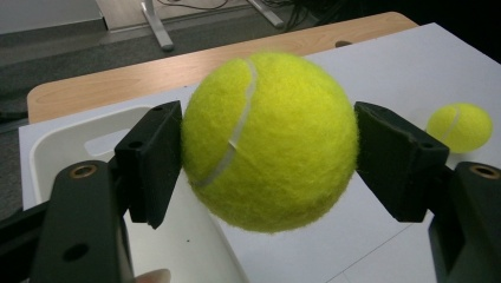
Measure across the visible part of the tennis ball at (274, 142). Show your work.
Actual size ≈ 6.6 cm
Endpoints: (182, 142), (357, 142)
Size in pixels = 357 − 182 = 175 px
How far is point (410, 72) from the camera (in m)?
0.469
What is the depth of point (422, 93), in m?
0.433
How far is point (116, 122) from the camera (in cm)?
22.0
